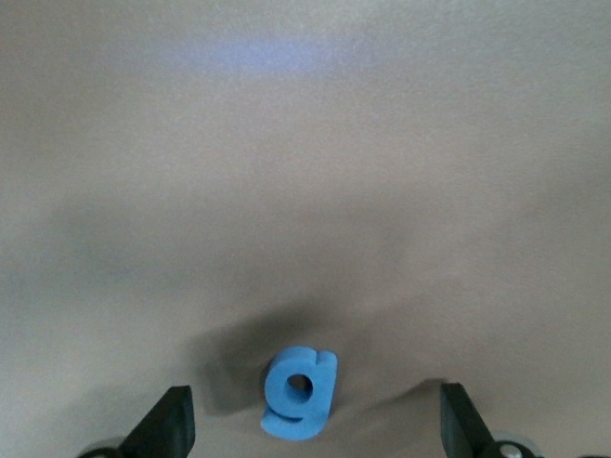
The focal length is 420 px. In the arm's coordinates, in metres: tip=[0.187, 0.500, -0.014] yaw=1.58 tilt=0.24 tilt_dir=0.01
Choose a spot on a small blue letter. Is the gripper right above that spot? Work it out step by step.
Small blue letter: pixel (296, 414)
Where the gripper would land: (318, 390)
Offset right in the picture ≈ -0.007 m
Offset up in the picture ≈ 0.006 m (measured in the arm's xy plane; from this camera angle, the point appears below the landing spot)
Picture right, in the arm's axes = (cos(yaw), sin(yaw)) = (cos(1.58), sin(1.58)) = (-0.009, 1.000)
Picture up, in the arm's axes = (-sin(yaw), cos(yaw)) = (-1.000, -0.009)
Move = offset right * picture right + offset up * picture up = -0.007 * (-0.009, 1.000) + 0.006 * (-1.000, -0.009) = (-0.006, -0.007) m
Target = tip + move = (0.187, 0.500) + (-0.006, -0.007) = (0.181, 0.493) m
Length of the move = sqrt((-0.006)^2 + (-0.007)^2) = 0.009 m
Lined up (within 0.02 m)? 0.009 < 0.02, so yes
